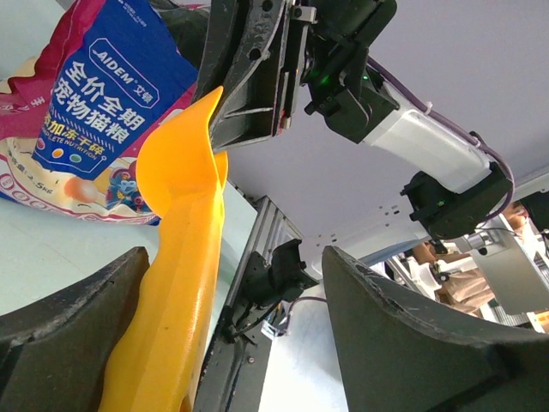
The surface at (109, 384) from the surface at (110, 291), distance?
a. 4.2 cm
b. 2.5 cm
b
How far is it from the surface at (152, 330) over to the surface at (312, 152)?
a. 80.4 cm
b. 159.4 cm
a
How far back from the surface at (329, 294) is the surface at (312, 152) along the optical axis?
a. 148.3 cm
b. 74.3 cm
b
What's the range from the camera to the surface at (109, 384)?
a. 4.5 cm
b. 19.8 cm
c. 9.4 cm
c
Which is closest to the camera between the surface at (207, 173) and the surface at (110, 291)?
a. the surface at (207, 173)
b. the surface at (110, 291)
b
